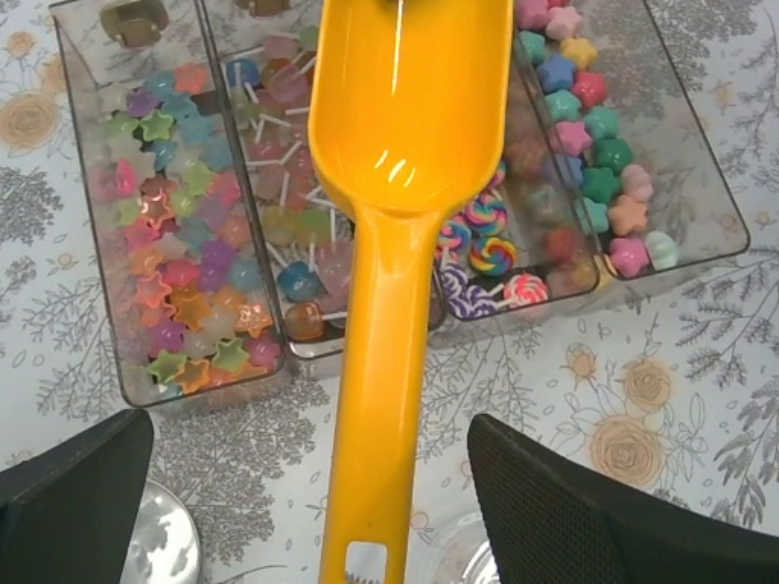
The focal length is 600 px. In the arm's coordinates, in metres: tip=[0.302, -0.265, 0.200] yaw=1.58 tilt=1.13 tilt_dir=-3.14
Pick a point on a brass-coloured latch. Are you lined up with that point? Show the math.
Brass-coloured latch: at (134, 23)
Where the gripper would land, going straight down: (304, 470)
Gap right in the image ≈ -0.101 m
Gap up in the image ≈ 0.251 m
Image right, in the arm's axes = (cos(yaw), sin(yaw)) = (cos(1.58), sin(1.58)) = (-0.009, 1.000)
Image up, in the arm's axes = (-sin(yaw), cos(yaw)) = (-1.000, -0.009)
Move = gap right · image right + gap up · image up = -0.101 · (-0.009, 1.000) + 0.251 · (-1.000, -0.009) = (-0.250, -0.103) m
New position = tip + move = (0.302, -0.265) + (-0.250, -0.103) = (0.052, -0.368) m
Length of the move = √((-0.250)² + (-0.103)²) = 0.270 m
Lined up (within 0.02 m)? 0.270 ≥ 0.02, so no
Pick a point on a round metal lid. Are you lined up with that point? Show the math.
Round metal lid: at (162, 566)
Where the gripper would land, going straight down: (304, 470)
Gap right in the image ≈ -0.074 m
Gap up in the image ≈ -0.051 m
Image right, in the arm's axes = (cos(yaw), sin(yaw)) = (cos(1.58), sin(1.58)) = (-0.009, 1.000)
Image up, in the arm's axes = (-sin(yaw), cos(yaw)) = (-1.000, -0.009)
Move = gap right · image right + gap up · image up = -0.074 · (-0.009, 1.000) + (-0.051) · (-1.000, -0.009) = (0.052, -0.074) m
New position = tip + move = (0.302, -0.265) + (0.052, -0.074) = (0.354, -0.339) m
Length of the move = √(0.052² + (-0.074)²) = 0.090 m
Lined up (within 0.02 m)? 0.090 ≥ 0.02, so no
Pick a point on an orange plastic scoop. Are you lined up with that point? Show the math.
Orange plastic scoop: at (411, 69)
Where the gripper would land, going straight down: (304, 470)
Gap right in the image ≈ 0.035 m
Gap up in the image ≈ 0.123 m
Image right, in the arm's axes = (cos(yaw), sin(yaw)) = (cos(1.58), sin(1.58)) = (-0.009, 1.000)
Image up, in the arm's axes = (-sin(yaw), cos(yaw)) = (-1.000, -0.009)
Move = gap right · image right + gap up · image up = 0.035 · (-0.009, 1.000) + 0.123 · (-1.000, -0.009) = (-0.123, 0.034) m
New position = tip + move = (0.302, -0.265) + (-0.123, 0.034) = (0.179, -0.231) m
Length of the move = √((-0.123)² + 0.034²) = 0.128 m
Lined up (within 0.02 m)? 0.128 ≥ 0.02, so no
